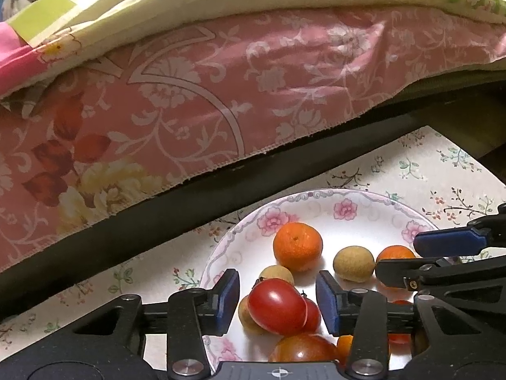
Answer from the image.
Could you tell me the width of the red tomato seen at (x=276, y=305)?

4cm.

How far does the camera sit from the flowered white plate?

24cm.

